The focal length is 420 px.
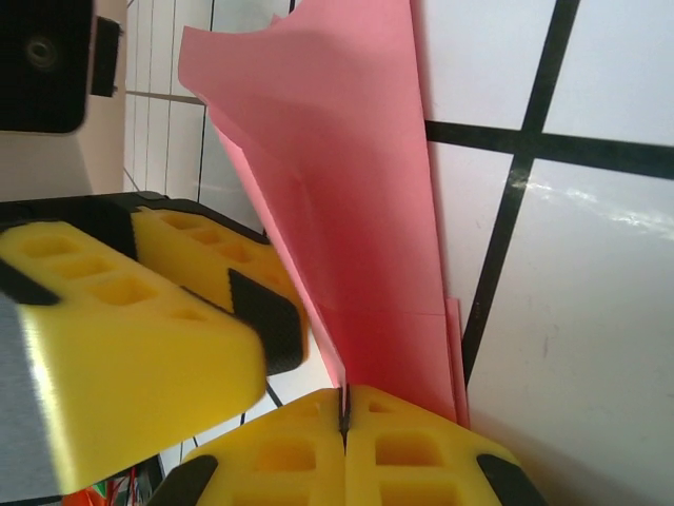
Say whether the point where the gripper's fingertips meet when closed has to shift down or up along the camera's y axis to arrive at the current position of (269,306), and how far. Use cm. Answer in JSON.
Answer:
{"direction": "up", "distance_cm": 2.3}

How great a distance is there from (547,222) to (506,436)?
0.04 m

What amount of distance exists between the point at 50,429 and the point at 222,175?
0.15m

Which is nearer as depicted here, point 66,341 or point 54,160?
point 66,341

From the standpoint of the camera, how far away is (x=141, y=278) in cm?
8.4

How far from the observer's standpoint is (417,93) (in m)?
0.09

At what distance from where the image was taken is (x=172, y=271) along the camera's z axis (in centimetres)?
11.1

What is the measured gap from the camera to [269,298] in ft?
0.31

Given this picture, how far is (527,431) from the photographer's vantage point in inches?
2.69

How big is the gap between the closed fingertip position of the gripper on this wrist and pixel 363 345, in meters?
0.01

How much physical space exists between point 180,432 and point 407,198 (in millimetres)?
63

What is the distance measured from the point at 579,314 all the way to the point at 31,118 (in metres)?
0.13

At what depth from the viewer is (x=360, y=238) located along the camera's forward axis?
0.10 metres

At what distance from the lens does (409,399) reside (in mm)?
88

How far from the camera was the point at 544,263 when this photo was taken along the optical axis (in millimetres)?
65

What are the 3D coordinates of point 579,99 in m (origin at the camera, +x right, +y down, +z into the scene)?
(0.036, -0.023, 0.060)

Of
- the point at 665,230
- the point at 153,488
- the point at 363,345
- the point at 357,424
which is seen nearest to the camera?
the point at 665,230

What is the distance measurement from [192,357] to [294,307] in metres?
0.03

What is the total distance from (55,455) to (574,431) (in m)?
0.09

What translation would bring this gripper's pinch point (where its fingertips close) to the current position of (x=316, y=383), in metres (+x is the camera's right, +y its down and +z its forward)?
(-0.008, 0.004, 0.035)

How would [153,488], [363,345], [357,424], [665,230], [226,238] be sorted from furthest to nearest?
[153,488]
[226,238]
[363,345]
[357,424]
[665,230]

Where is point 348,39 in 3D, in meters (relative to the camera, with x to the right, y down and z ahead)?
(0.003, -0.052, 0.098)

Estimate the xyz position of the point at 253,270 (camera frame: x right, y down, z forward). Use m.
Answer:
(-0.020, 0.003, 0.102)

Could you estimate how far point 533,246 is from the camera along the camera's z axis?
0.07m

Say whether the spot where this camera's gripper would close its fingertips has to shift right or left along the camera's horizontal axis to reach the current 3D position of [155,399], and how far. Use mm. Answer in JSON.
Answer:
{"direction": "left", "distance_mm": 34}

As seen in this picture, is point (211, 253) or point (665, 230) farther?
point (211, 253)

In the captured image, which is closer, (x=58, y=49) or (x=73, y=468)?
(x=73, y=468)
